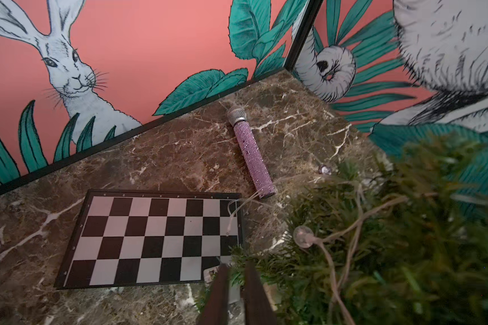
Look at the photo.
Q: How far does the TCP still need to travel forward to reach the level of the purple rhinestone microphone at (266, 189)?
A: 0.276m
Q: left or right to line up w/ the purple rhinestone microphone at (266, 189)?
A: right
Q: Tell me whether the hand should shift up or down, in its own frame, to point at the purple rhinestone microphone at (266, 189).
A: down
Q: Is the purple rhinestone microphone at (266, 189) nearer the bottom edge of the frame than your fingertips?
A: no
